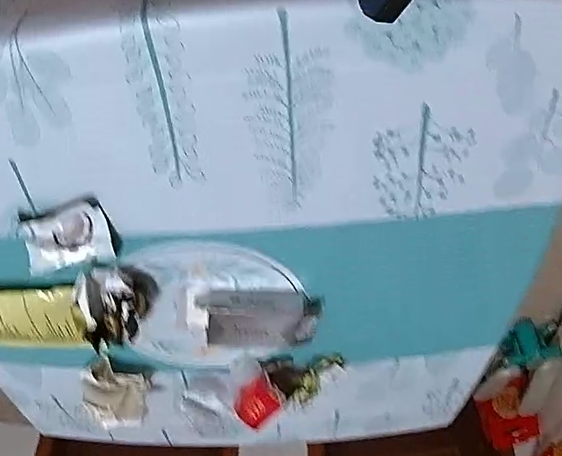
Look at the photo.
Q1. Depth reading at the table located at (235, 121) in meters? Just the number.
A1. 0.337

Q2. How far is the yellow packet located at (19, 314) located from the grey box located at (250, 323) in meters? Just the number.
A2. 0.226

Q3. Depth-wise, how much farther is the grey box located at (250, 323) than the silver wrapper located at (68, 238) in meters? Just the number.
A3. 0.076

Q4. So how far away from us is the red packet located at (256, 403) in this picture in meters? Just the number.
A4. 0.545

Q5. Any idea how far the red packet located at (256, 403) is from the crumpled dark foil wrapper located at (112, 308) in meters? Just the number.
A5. 0.221

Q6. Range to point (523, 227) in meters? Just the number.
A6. 0.440

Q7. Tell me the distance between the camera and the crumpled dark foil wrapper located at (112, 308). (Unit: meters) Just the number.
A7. 0.410

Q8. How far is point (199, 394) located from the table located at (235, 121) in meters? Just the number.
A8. 0.347

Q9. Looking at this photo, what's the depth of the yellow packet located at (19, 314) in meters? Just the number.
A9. 0.442

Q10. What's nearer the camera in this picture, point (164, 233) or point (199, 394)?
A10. point (164, 233)

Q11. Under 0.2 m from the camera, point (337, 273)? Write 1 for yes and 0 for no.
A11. 0

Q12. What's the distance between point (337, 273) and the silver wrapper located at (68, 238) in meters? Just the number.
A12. 0.238

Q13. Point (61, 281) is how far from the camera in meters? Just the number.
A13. 0.443

